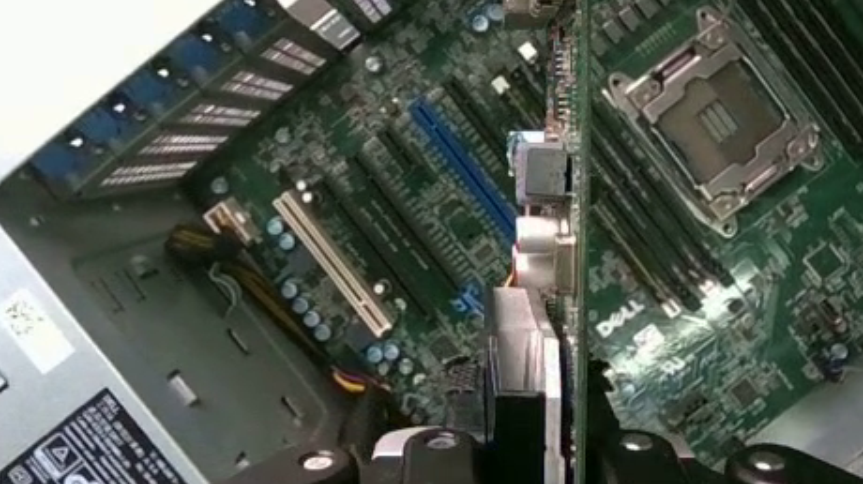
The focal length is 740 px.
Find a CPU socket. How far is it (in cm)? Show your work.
Position in the image: (723, 126)
Edges: (668, 54), (770, 187)
Span in pixels = sqrt((770 - 668)^2 + (187 - 54)^2) = 168 px
True span ≈ 8.5 cm
Depth = focal length * true span / span in pixels = 740 * 8.5 / 168 = 37.4 cm
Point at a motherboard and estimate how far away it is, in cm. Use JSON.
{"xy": [773, 226], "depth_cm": 37.8}
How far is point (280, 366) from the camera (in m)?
0.345
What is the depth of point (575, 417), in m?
0.116
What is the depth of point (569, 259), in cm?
13.1
